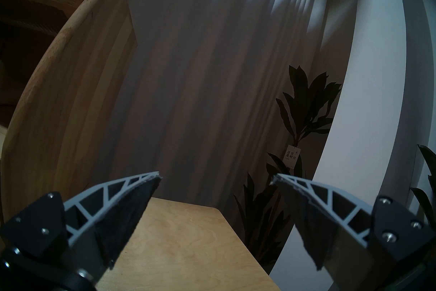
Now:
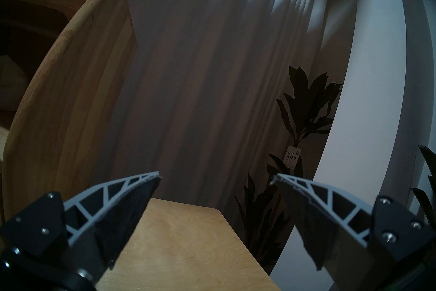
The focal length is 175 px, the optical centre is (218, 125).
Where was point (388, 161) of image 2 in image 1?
[388, 161]
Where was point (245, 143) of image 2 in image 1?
[244, 143]
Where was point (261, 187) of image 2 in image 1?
[261, 187]
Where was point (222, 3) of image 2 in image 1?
[222, 2]
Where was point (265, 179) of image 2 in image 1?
[265, 178]
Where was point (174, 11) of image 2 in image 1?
[174, 10]
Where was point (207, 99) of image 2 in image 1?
[207, 98]
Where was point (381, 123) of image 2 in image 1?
[381, 122]
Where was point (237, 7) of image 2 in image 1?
[237, 6]
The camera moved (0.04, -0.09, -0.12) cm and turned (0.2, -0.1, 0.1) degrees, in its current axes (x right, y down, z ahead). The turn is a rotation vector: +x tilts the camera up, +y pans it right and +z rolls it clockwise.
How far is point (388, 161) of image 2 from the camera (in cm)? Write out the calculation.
Same point in image 1: (388, 161)
Lens distortion: too large to triangulate
Depth by eye ≈ 38.3 cm
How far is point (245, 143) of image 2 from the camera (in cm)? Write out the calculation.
Same point in image 1: (244, 143)
Lens distortion: small
With the camera's turn undone = (244, 143) rotated by (-0.2, 0.1, -0.1) degrees = (244, 144)
Disparity in x = 244 - 245 = -1 px, too small to triangulate
Depth by eye ≈ 123.8 cm
